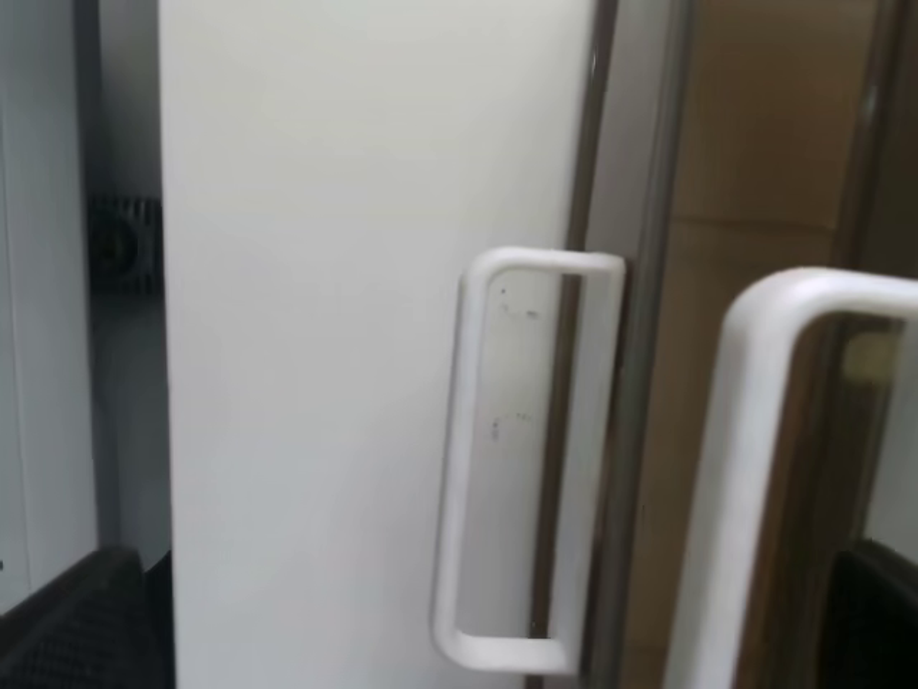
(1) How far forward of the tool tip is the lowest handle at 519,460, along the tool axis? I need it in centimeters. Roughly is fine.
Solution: Around 14 centimeters to go.
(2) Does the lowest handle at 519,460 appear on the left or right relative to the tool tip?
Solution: Pretty sure it's right.
